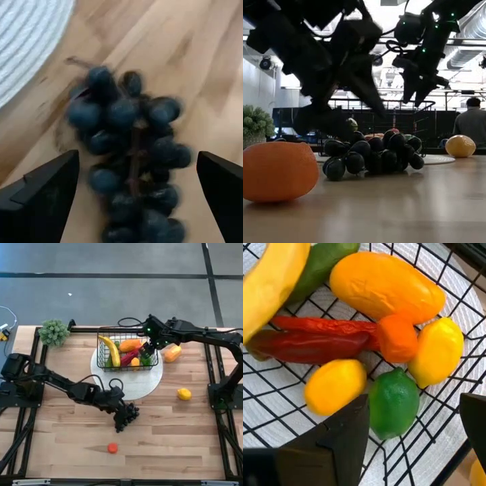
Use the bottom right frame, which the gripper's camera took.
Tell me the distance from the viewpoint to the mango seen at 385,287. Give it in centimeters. 19.8
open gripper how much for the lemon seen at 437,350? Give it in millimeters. 41
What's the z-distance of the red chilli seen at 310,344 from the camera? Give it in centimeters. 21.2
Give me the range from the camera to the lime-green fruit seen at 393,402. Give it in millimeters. 195
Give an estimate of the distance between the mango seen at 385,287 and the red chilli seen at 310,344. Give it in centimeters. 9.1
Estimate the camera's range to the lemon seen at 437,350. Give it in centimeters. 20.1
